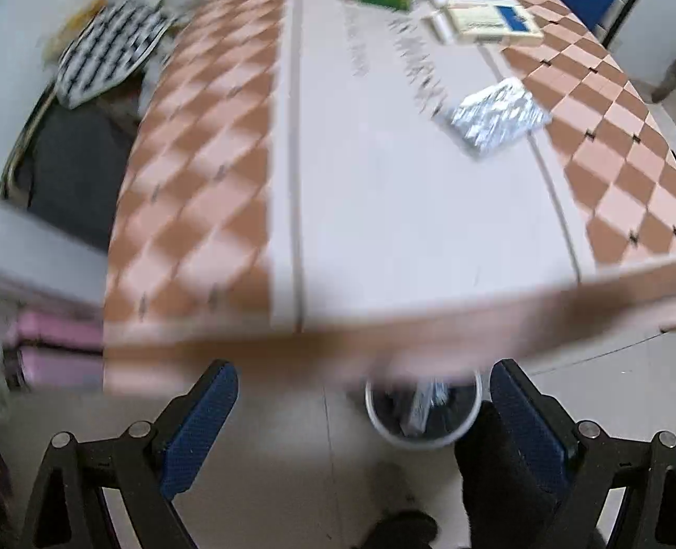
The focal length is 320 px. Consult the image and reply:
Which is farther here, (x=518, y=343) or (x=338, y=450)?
(x=338, y=450)

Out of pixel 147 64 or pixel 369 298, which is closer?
pixel 369 298

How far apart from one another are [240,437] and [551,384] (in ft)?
3.117

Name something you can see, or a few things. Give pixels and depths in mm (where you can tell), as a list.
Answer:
- silver foil packet (495, 115)
- white-rimmed bin (423, 410): 659 mm
- checkered table (202, 175)
- checkered cushion (102, 50)

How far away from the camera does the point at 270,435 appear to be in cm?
85.5

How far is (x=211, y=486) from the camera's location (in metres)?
0.835

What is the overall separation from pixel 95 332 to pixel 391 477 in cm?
115.3

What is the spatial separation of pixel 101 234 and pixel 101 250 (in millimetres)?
131

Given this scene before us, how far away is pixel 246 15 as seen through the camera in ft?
1.063

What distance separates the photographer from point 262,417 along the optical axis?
2.870 feet

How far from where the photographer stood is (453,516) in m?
0.691

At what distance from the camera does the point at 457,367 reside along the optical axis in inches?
7.52

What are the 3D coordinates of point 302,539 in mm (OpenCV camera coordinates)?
(-129, 825, 742)

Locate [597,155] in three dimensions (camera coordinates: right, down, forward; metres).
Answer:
(0.229, -0.107, 0.201)

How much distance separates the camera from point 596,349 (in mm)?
739

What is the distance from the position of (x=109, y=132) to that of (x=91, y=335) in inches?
28.83

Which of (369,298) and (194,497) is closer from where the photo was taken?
(369,298)

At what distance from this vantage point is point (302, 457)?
2.697 ft
